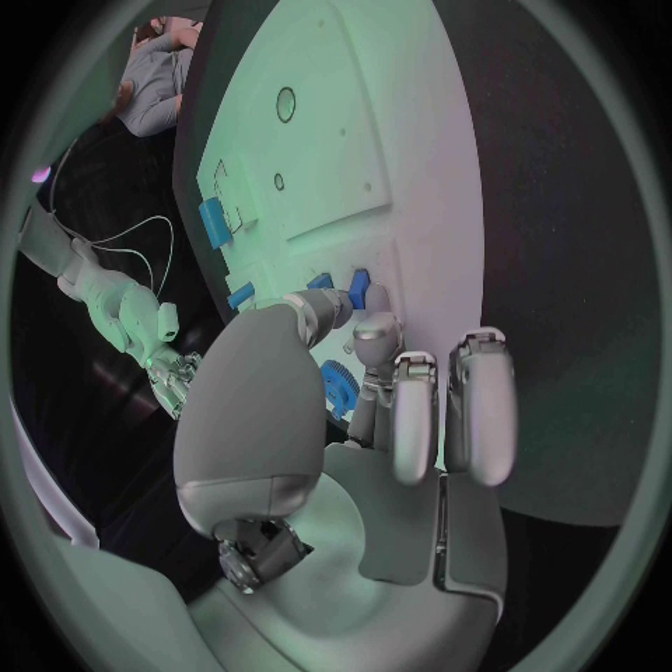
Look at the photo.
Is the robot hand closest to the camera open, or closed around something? Closed around something
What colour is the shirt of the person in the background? Grey
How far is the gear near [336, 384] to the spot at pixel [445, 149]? 19.8 centimeters
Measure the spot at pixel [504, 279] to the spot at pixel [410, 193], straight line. 6.6 centimeters
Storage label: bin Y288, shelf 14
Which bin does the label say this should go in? Y288
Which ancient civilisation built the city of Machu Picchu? Machu Picchu was built by the Inca civilisation in the 15th century.
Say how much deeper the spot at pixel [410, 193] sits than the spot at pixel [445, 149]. 2.3 centimeters
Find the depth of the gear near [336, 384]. 21.6 centimeters
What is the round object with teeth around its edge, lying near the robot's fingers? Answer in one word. Gear
